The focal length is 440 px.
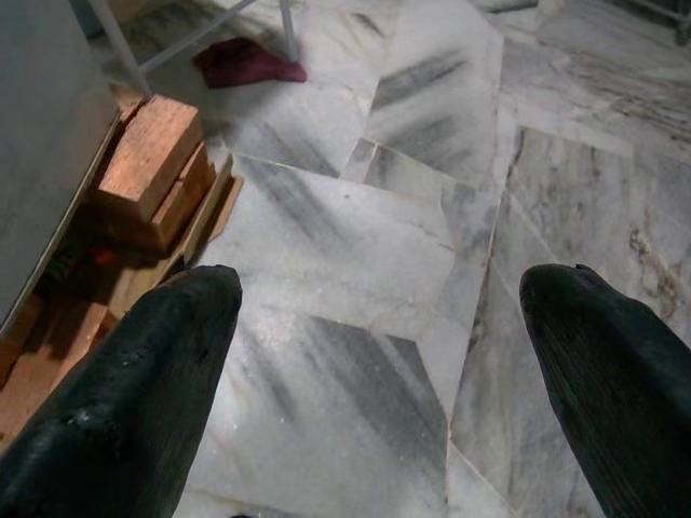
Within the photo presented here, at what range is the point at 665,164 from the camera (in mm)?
1090

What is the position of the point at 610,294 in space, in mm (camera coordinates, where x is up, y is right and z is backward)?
(-7, 47, -77)

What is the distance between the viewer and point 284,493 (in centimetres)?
66.0

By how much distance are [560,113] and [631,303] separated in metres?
1.223

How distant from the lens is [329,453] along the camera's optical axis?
69.4 cm

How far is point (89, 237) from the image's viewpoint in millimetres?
770

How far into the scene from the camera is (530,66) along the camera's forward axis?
3.909 feet

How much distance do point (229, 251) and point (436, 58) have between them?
76.3 cm

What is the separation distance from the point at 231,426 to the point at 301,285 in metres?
0.268

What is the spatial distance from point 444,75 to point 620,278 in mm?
644

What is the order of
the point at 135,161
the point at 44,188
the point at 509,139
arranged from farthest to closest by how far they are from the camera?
1. the point at 509,139
2. the point at 135,161
3. the point at 44,188

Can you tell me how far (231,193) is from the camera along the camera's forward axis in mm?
882

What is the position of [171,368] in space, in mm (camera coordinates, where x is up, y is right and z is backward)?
(-17, -25, -65)

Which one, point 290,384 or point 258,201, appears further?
point 258,201

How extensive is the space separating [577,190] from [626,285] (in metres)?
0.241

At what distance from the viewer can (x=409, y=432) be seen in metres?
0.728

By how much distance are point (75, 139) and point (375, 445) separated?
2.035 ft

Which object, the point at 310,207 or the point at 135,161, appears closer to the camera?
the point at 135,161

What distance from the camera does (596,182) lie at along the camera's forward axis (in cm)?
102.9

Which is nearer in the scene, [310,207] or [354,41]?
[310,207]

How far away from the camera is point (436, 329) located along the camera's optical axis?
815 millimetres

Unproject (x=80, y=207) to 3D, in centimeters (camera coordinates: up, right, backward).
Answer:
(7.6, -42.2, -70.5)

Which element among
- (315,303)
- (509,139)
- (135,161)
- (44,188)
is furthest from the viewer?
(509,139)
